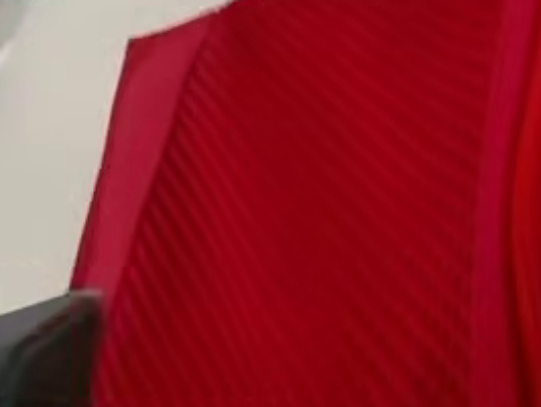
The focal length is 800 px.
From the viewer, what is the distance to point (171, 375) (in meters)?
0.15

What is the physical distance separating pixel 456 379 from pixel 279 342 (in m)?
0.04

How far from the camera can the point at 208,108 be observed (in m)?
0.19

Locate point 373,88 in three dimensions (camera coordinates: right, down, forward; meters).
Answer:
(0.019, -0.021, 0.152)

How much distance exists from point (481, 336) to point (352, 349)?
0.081ft

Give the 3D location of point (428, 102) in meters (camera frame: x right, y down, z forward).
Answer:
(0.027, -0.017, 0.139)

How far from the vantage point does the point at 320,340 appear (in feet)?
0.42

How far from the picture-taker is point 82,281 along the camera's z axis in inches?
7.76

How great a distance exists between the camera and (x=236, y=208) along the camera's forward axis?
0.535ft

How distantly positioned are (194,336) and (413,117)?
5.8 cm

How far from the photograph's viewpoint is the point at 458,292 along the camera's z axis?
0.366 ft

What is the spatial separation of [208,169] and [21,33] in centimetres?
23.0

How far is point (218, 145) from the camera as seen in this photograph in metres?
0.18

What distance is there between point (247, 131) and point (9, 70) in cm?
21.5

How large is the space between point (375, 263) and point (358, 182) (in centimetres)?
1.9

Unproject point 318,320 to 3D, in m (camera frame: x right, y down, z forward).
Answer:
(0.008, 0.020, 0.132)

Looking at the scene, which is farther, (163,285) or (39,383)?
(163,285)

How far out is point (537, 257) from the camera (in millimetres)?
102

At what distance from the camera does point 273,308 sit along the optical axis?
0.461 ft
